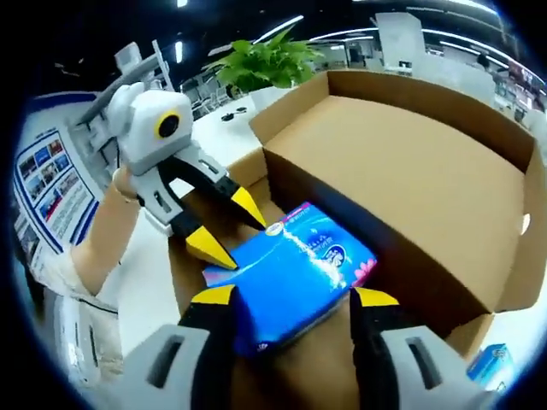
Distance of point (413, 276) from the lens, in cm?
10.0 cm
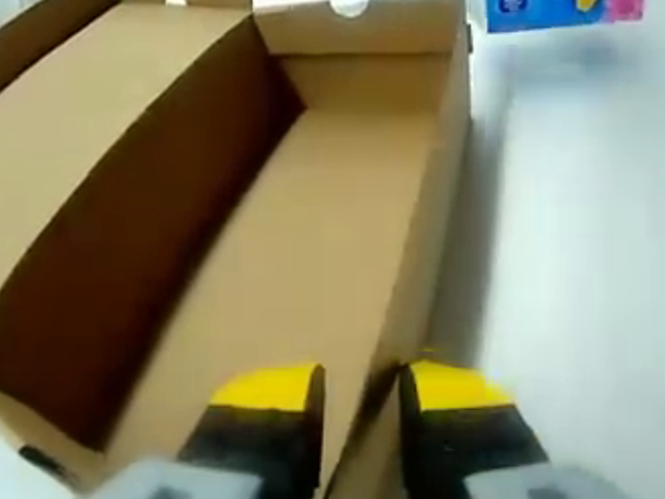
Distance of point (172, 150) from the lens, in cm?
22.2 cm
